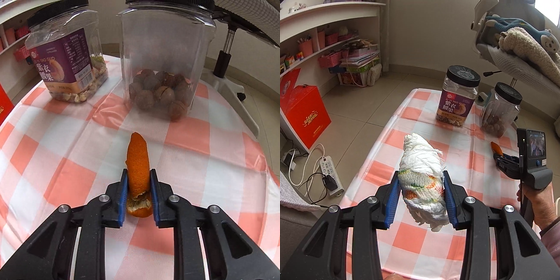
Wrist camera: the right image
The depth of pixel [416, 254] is 19 cm.
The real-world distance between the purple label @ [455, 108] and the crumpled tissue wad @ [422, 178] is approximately 31 cm.
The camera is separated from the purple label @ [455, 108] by 36 cm.
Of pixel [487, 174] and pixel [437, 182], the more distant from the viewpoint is pixel [487, 174].
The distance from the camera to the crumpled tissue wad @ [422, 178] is 10 cm.
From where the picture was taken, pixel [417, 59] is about 108 cm away.
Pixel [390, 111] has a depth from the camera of 85 cm.
